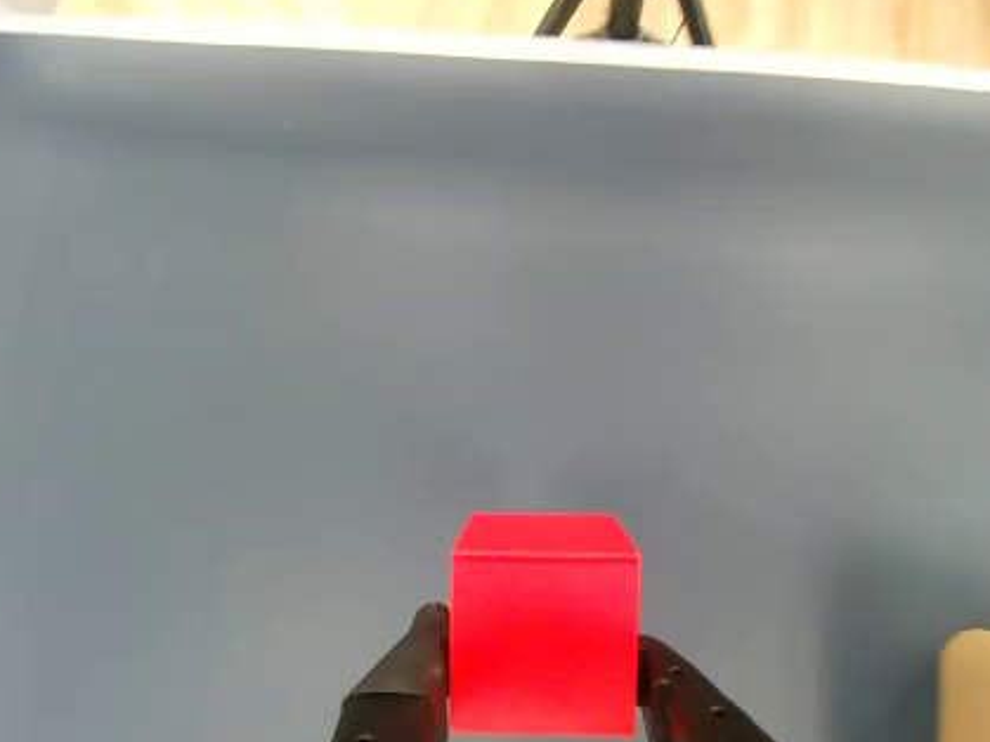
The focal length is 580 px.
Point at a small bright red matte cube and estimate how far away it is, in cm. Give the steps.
Pixel: (542, 582)
Endpoints: (450, 625), (636, 625)
Span in pixels = 636 - 450 = 186 px
Actual span ≈ 4.1 cm
Depth = focal length · actual span / span in pixels = 580 · 4.1 / 186 = 12.8 cm
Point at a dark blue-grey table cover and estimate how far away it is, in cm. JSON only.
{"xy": [910, 365], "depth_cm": 23.2}
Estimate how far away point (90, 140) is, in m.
0.247
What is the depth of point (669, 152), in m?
0.239
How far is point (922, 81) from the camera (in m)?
0.238
